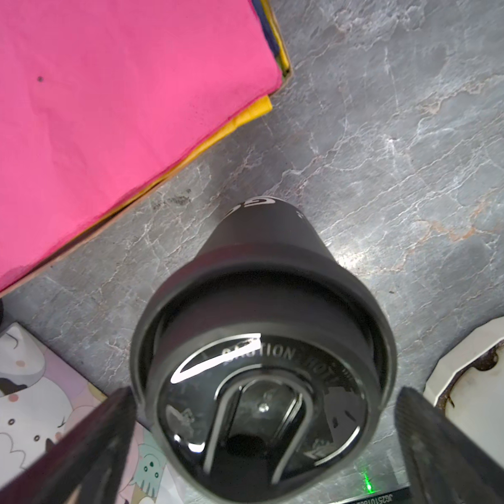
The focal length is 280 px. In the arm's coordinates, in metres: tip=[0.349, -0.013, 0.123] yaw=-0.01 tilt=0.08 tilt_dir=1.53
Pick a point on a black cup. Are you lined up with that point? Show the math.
Black cup: at (264, 361)
Spot straight below the gripper: (263, 406)
Error right in the picture ~ 0.000 m
Error up in the picture ~ 0.028 m
Picture right, in the arm's axes = (cos(yaw), sin(yaw)) = (cos(-0.01), sin(-0.01)) = (1.000, -0.010)
Picture up, in the arm's axes = (-sin(yaw), cos(yaw)) = (0.010, 1.000)
Move = error right * picture right + error up * picture up = 0.000 * (1.000, -0.010) + 0.028 * (0.010, 1.000) = (0.000, 0.028) m
Goal = tip + move = (0.349, -0.013) + (0.000, 0.028) = (0.349, 0.015) m
Distance to move = sqrt(0.000**2 + 0.028**2) = 0.028 m
Lined up (within 0.02 m)? 0.028 >= 0.02, so no
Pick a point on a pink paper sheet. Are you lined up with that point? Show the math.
Pink paper sheet: at (29, 107)
Spot straight below the gripper: (263, 406)
Error right in the picture ~ -0.100 m
Error up in the picture ~ 0.087 m
Picture right, in the arm's axes = (cos(yaw), sin(yaw)) = (cos(-0.01), sin(-0.01)) = (1.000, -0.010)
Picture up, in the arm's axes = (-sin(yaw), cos(yaw)) = (0.010, 1.000)
Move = error right * picture right + error up * picture up = -0.100 * (1.000, -0.010) + 0.087 * (0.010, 1.000) = (-0.099, 0.088) m
Goal = tip + move = (0.349, -0.013) + (-0.099, 0.088) = (0.250, 0.075) m
Distance to move = sqrt((-0.099)**2 + 0.088**2) = 0.132 m
Lined up (within 0.02 m)? 0.132 >= 0.02, so no
